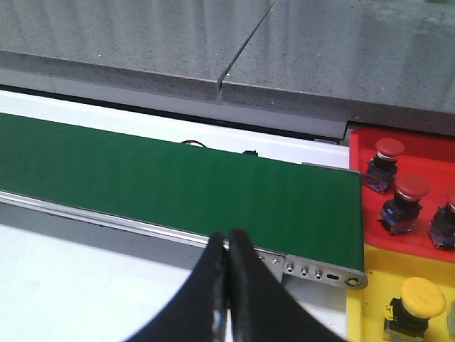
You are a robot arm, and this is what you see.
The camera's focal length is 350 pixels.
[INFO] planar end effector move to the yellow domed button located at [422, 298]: 6.8 inches to the right, 6.0 inches down
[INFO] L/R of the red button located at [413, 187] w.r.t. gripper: right
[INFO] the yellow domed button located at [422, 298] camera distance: 12.4 inches
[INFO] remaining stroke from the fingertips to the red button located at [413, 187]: 11.4 inches
